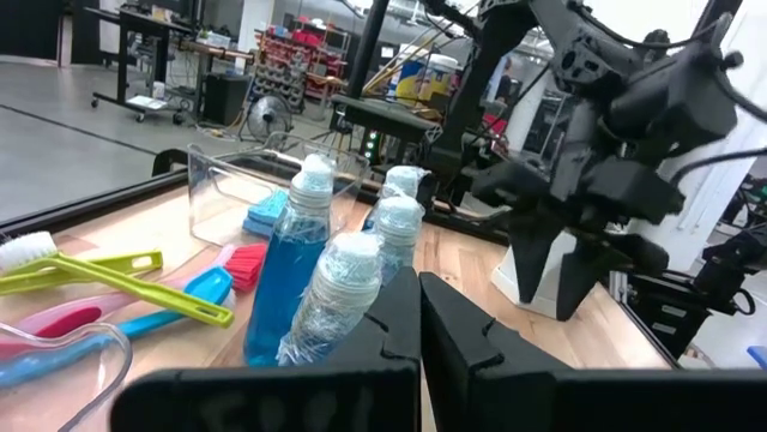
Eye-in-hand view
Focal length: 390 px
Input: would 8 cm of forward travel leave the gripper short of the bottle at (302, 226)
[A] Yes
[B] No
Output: A
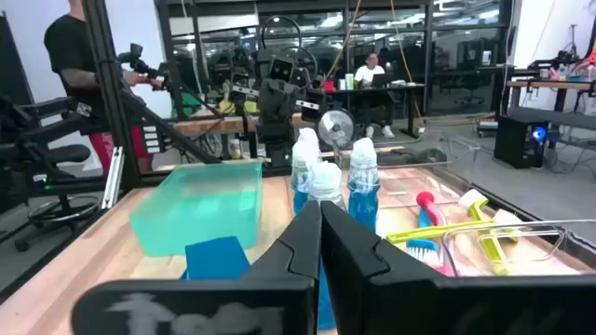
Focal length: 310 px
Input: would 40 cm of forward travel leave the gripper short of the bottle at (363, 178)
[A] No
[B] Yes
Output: A
